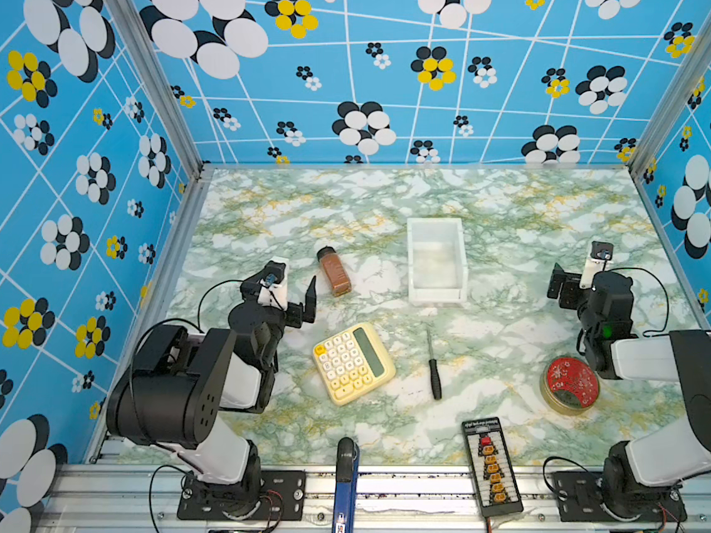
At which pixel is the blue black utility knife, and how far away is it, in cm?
(347, 450), 75.1 cm
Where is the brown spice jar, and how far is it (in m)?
(337, 274), 0.974 m
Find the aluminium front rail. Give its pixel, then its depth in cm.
(427, 504), 76.1 cm
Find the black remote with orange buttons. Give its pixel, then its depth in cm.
(493, 472), 75.5 cm
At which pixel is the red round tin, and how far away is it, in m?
(568, 385), 0.830 m
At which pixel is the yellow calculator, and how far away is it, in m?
(355, 362), 0.869 m
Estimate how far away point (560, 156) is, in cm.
124.7
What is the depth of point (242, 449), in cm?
65.1
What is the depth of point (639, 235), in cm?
108.4
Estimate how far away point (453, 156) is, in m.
1.251
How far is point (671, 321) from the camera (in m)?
0.949
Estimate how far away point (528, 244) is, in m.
1.070
